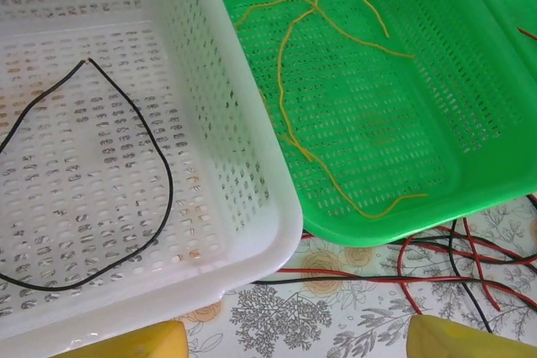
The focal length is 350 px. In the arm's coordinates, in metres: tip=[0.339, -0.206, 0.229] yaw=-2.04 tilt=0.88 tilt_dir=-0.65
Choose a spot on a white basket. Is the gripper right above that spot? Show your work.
White basket: pixel (85, 192)
Where the gripper would land: (244, 353)
Offset right in the image ≈ -0.142 m
Offset up in the image ≈ 0.128 m
Image right, in the arm's axes = (cos(yaw), sin(yaw)) = (cos(-2.04), sin(-2.04)) = (-0.452, -0.892)
Image up, in the arm's axes = (-sin(yaw), cos(yaw)) = (0.892, -0.452)
Move = offset right · image right + offset up · image up = -0.142 · (-0.452, -0.892) + 0.128 · (0.892, -0.452) = (0.178, 0.069) m
Goal = tip + move = (0.339, -0.206) + (0.178, 0.069) = (0.517, -0.137) m
Distance to move = √(0.178² + 0.069²) = 0.191 m
Lined up (within 0.02 m)? 0.191 ≥ 0.02, so no
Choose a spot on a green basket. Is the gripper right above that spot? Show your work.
Green basket: pixel (454, 125)
Where the gripper would land: (244, 353)
Offset right in the image ≈ 0.217 m
Offset up in the image ≈ 0.226 m
Image right, in the arm's axes = (cos(yaw), sin(yaw)) = (cos(-2.04), sin(-2.04)) = (-0.452, -0.892)
Image up, in the arm's axes = (-sin(yaw), cos(yaw)) = (0.892, -0.452)
Move = offset right · image right + offset up · image up = 0.217 · (-0.452, -0.892) + 0.226 · (0.892, -0.452) = (0.104, -0.296) m
Goal = tip + move = (0.339, -0.206) + (0.104, -0.296) = (0.443, -0.502) m
Distance to move = √(0.104² + (-0.296)²) = 0.314 m
Lined up (within 0.02 m)? 0.314 ≥ 0.02, so no
